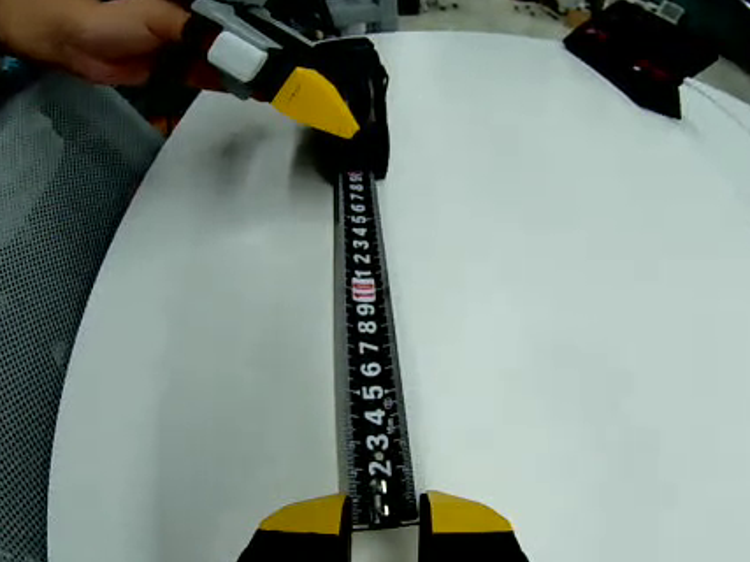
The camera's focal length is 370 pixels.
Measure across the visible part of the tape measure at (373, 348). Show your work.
True size ≈ 2.5 cm
Edge pixels: (337, 353), (396, 345)
Apparent size = √((396 - 337)² + (353 - 345)²) = 60 px
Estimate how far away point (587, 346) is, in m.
0.160
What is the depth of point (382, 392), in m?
0.141
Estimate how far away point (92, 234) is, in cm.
23.5
